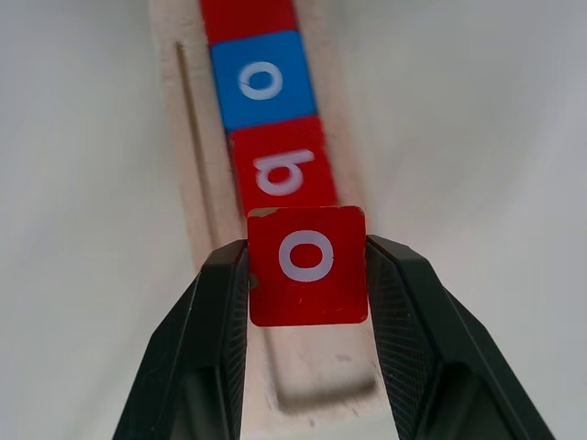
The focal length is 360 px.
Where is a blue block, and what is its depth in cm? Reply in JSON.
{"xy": [249, 64], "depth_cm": 12.6}
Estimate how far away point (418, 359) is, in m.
0.06
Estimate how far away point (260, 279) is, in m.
0.10
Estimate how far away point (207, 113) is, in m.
0.13
